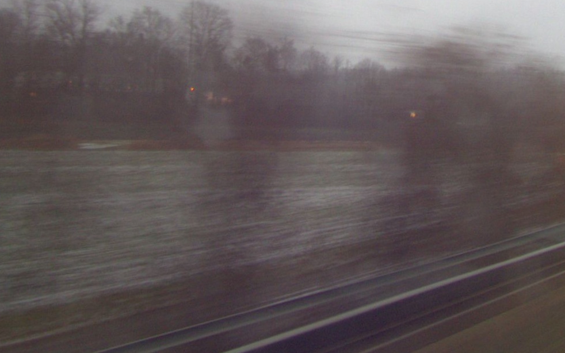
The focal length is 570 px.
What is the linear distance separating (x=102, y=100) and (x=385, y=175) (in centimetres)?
334

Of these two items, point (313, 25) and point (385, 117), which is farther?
point (385, 117)

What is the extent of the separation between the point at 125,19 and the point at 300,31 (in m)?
2.10

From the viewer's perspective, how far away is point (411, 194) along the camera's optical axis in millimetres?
7795

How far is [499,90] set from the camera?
9.32m

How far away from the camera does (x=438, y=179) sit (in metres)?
7.63

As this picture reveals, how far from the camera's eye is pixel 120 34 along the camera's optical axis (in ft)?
16.7

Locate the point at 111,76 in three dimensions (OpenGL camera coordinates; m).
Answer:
(-1.49, 0.84, -5.03)

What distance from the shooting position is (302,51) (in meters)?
6.91

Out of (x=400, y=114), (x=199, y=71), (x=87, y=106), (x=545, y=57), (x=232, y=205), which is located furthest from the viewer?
(x=232, y=205)

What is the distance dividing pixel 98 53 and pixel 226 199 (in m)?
25.4

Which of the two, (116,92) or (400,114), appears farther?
(400,114)

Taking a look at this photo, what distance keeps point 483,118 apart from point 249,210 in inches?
725

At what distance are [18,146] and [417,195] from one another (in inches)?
215

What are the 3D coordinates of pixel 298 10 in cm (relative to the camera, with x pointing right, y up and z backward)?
(20, 200, -695)

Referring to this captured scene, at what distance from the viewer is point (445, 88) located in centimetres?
823

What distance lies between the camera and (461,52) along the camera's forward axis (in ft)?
27.1

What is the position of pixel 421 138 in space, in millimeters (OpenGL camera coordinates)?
(1991, 518, -8055)

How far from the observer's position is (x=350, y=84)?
7272mm

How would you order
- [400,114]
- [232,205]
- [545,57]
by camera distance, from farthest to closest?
[232,205] → [545,57] → [400,114]

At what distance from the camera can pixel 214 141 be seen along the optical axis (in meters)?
5.57

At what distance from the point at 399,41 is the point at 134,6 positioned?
4.82m

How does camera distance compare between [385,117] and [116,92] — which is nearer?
[116,92]
